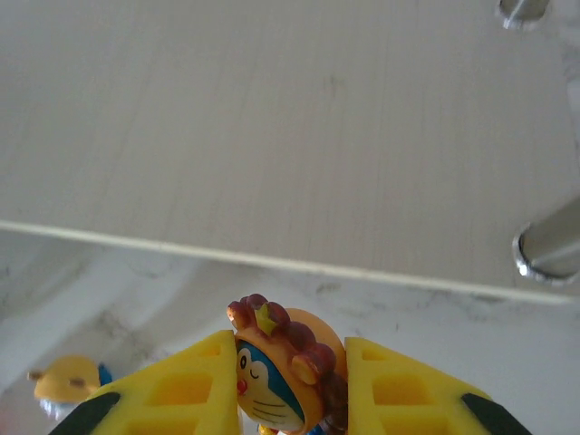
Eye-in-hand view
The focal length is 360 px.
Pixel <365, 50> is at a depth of 216 millimetres.
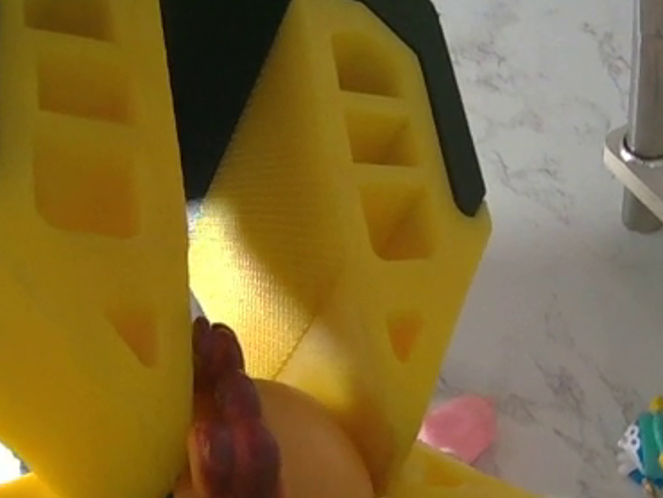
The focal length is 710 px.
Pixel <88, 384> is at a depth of 62 millimetres.
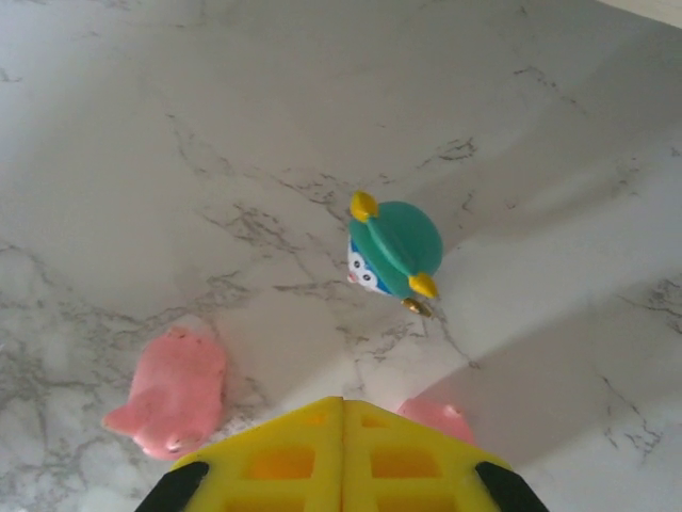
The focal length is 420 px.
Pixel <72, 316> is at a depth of 173 millimetres.
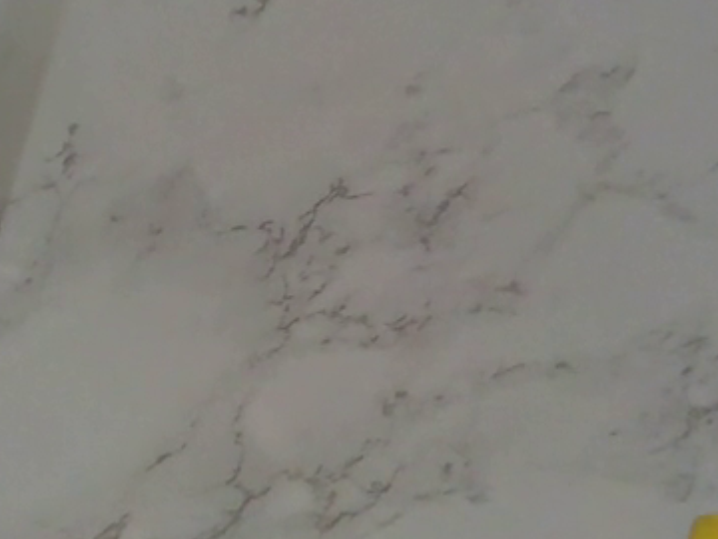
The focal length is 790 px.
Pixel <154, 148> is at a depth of 240 millimetres.
